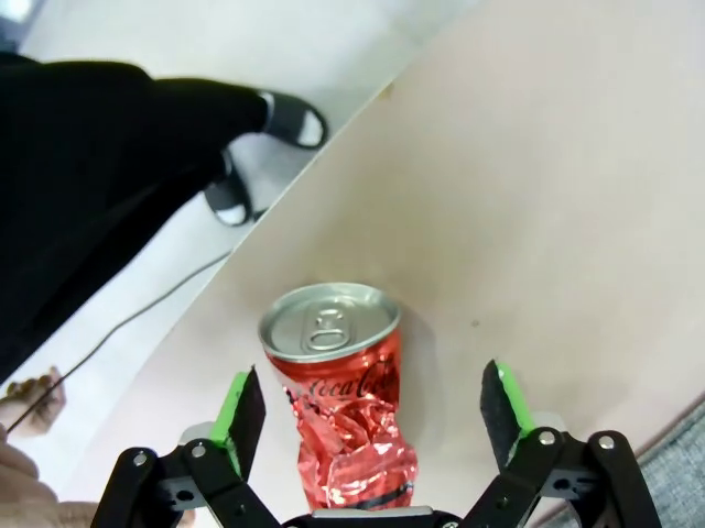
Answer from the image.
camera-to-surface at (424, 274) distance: 0.16m
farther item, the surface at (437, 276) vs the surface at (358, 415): The surface at (437, 276)
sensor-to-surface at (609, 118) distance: 0.13m
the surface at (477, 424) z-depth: 0.19m
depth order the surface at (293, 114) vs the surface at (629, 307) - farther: The surface at (293, 114)
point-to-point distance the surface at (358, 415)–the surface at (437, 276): 0.06m
